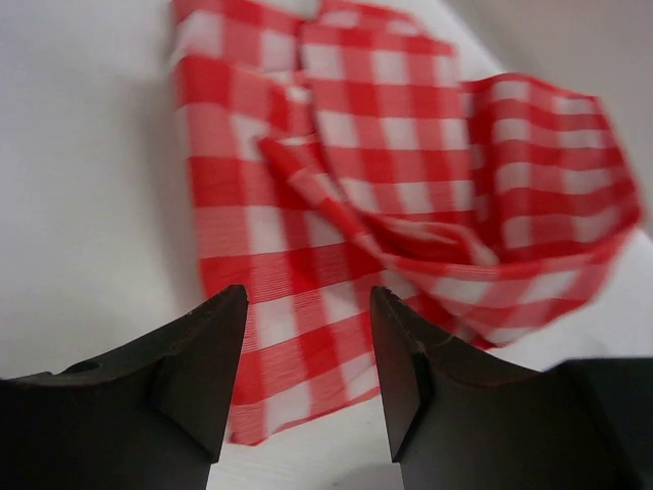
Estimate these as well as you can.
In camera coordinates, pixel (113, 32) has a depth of 23.1 cm.
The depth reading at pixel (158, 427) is 7.2 cm.
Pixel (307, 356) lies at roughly 25.0 cm from the camera.
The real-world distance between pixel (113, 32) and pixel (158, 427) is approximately 24.4 cm.
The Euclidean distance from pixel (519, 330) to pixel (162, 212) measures 24.0 cm.
